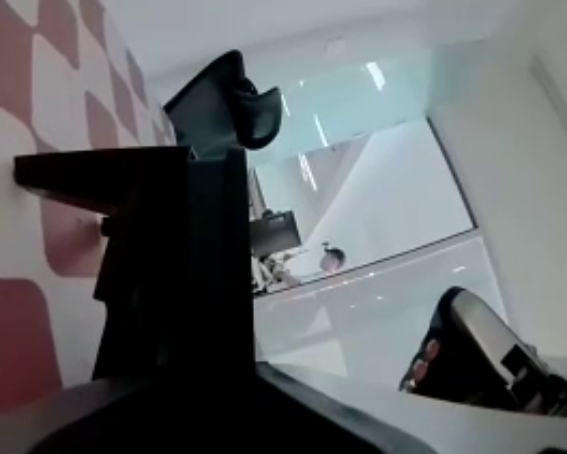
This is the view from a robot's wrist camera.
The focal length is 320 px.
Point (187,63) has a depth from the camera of 114 centimeters.
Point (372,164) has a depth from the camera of 261 centimeters.
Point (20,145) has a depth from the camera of 13 centimeters.
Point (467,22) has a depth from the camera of 141 centimeters.
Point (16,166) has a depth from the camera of 12 centimeters.
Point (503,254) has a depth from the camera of 212 centimeters.
